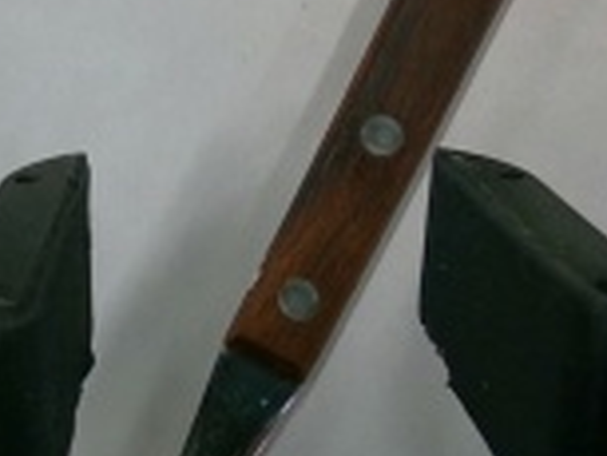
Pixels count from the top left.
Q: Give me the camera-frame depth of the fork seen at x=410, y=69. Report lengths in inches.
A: It's about 5.1 inches away.
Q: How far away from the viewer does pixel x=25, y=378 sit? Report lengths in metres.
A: I'd estimate 0.068 metres.
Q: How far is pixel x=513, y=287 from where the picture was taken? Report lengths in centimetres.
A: I'd say 8.5 centimetres.
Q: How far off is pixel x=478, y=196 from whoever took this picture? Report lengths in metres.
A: About 0.092 metres from the camera.
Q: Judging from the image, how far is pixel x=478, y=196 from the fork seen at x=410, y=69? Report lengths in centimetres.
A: It's about 4.2 centimetres.
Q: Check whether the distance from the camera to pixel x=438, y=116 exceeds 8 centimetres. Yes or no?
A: Yes.
